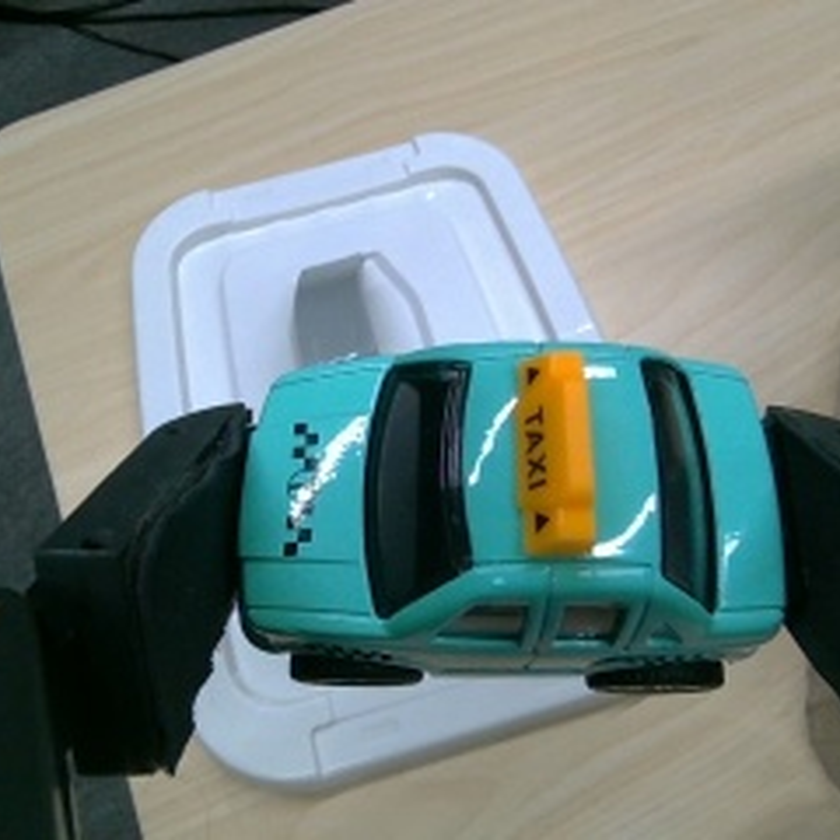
In the real world, how wide is the teal toy taxi near (509,519)? Use mm. 37 mm.
what is distance of the teal toy taxi near (509,519) to the camera
Use mm. 80 mm.
length the teal toy taxi near (509,519) please
Use mm. 62 mm.
